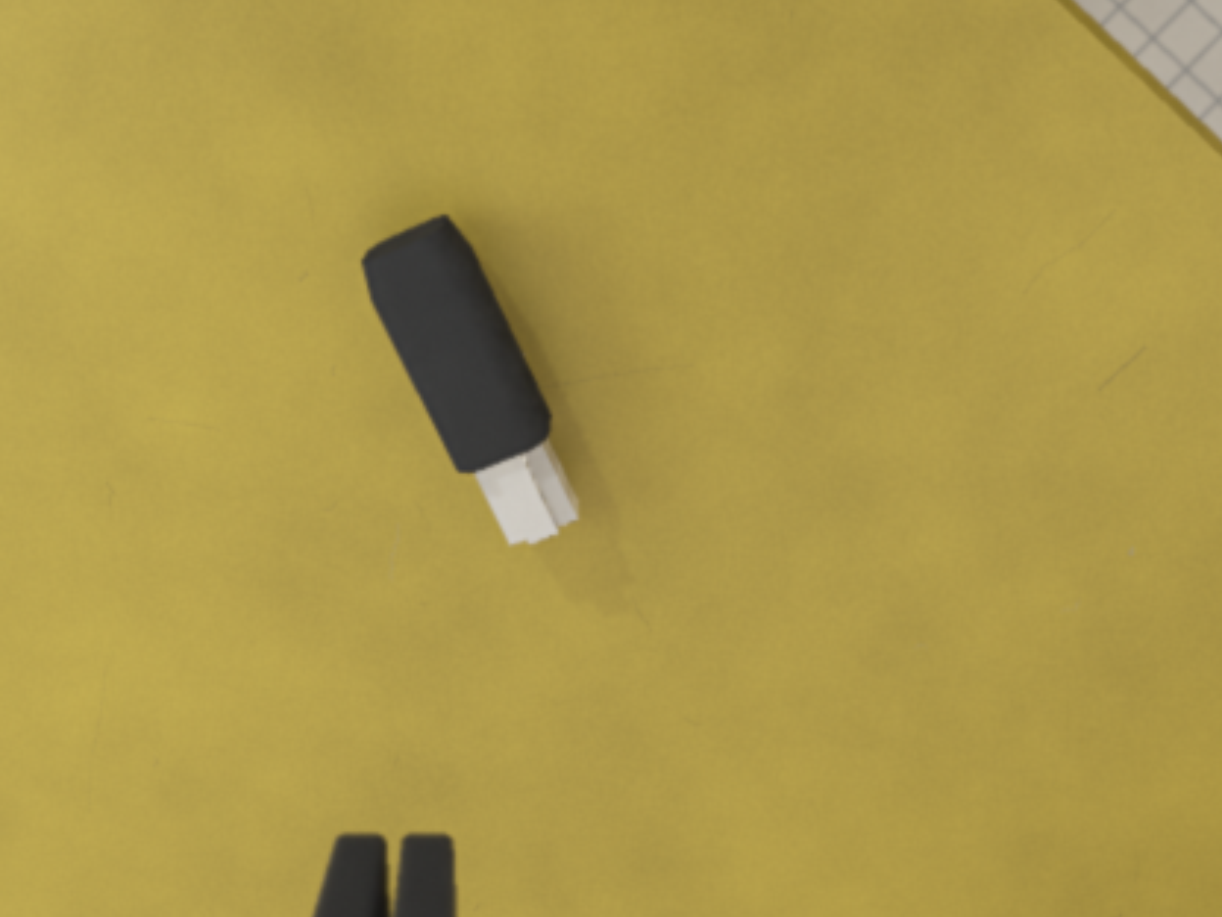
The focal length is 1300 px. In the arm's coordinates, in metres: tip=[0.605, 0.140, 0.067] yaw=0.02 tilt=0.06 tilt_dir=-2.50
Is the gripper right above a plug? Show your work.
Plug: pixel (471, 374)
Where the gripper would land: (478, 427)
Offset right in the image: about -0.001 m
Offset up in the image: about 0.008 m
Image right, in the arm's axes = (cos(yaw), sin(yaw)) = (cos(0.02), sin(0.02)) = (1.000, 0.020)
Image up, in the arm's axes = (-sin(yaw), cos(yaw)) = (-0.020, 1.000)
Move = offset right * image right + offset up * image up = -0.001 * (1.000, 0.020) + 0.008 * (-0.020, 1.000) = (-0.001, 0.008) m
New position = tip + move = (0.605, 0.140) + (-0.001, 0.008) = (0.604, 0.148) m
Distance to move = sqrt((-0.001)^2 + 0.008^2) = 0.008 m
Lined up (within 0.02 m)? 0.008 < 0.02, so yes
